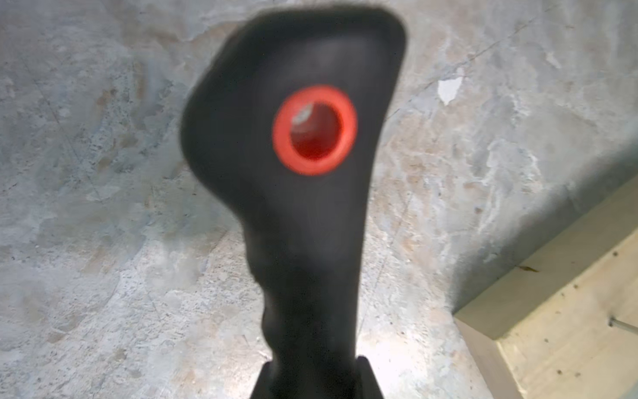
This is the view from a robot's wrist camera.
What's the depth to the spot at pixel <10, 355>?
15.5 cm.
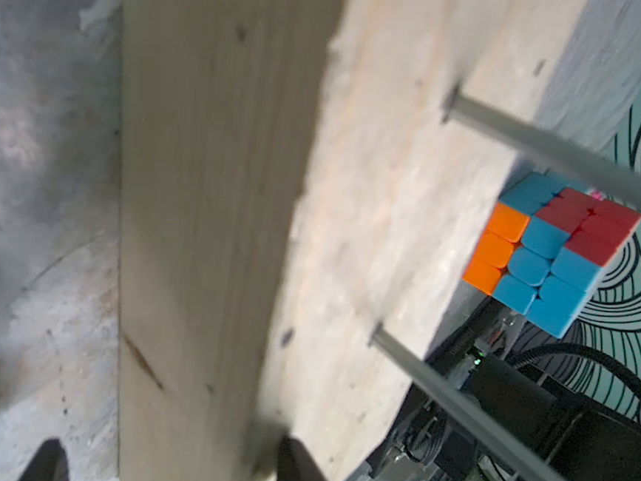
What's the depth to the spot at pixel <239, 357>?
7.7 cm.
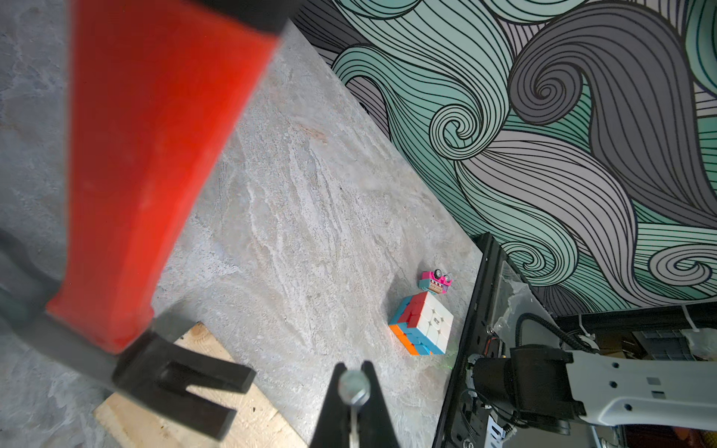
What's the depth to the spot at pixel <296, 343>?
28.1 cm.
